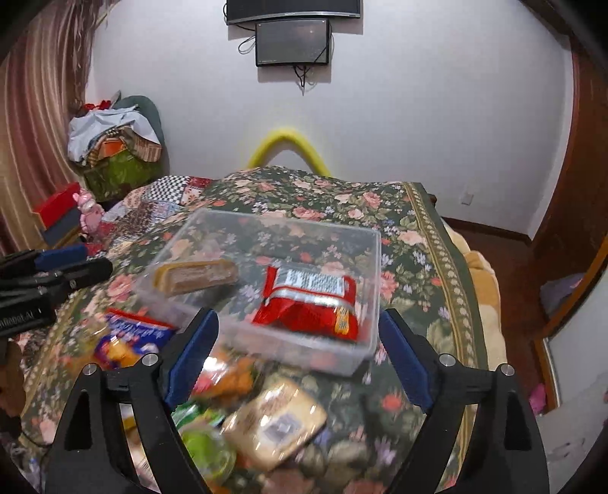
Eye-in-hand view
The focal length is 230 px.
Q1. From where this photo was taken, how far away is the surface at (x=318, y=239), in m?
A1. Depth: 0.302 meters.

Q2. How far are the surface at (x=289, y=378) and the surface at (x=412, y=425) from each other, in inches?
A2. I get 5.3 inches.

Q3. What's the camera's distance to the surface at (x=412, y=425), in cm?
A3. Estimated at 15.9 centimeters.

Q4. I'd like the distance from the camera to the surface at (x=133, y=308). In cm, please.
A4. The surface at (x=133, y=308) sits about 28.8 centimeters away.

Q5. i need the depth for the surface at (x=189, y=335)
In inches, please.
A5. 3.3 inches or so.

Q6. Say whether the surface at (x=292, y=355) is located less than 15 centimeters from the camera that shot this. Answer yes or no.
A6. No

